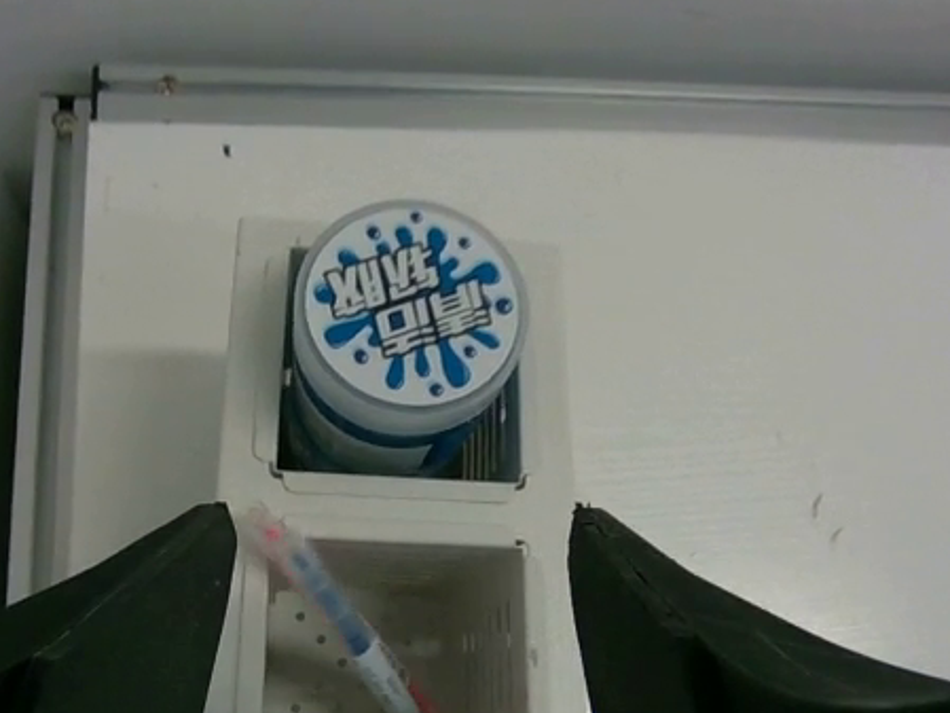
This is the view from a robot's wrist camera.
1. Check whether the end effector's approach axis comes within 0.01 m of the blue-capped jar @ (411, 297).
No.
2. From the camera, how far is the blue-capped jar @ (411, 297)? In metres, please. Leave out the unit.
0.224
